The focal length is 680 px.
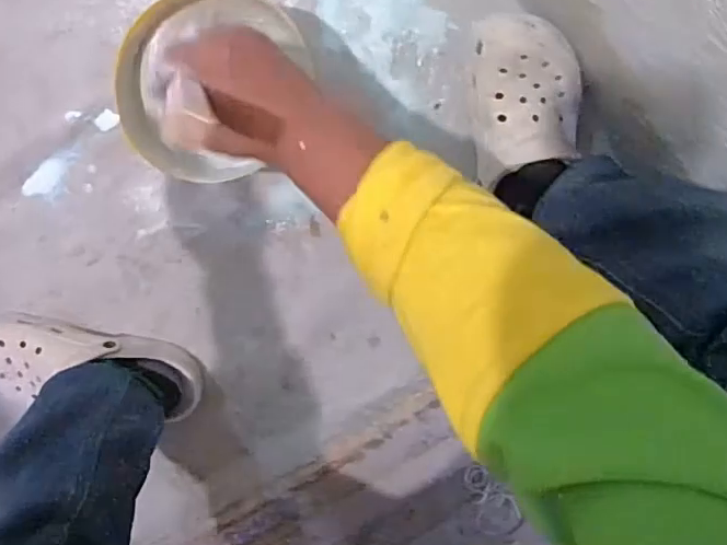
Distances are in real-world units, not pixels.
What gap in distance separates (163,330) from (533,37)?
0.493 meters

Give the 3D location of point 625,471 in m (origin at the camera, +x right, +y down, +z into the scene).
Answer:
(0.098, 0.077, 0.235)

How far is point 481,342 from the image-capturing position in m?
0.304

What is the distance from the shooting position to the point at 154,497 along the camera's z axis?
2.508 feet

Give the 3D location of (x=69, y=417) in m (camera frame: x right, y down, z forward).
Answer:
(-0.245, 0.128, 0.528)

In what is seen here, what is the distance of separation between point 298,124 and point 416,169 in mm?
82

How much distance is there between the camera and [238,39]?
1.281ft

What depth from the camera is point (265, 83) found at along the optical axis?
1.266 ft

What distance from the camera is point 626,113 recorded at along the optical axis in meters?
0.593

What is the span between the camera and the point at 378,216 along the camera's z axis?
34.3cm

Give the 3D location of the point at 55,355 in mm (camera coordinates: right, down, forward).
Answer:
(-332, 98, 681)

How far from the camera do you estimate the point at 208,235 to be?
71.9 centimetres

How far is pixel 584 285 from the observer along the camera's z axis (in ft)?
0.967

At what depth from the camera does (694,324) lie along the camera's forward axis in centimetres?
36.1
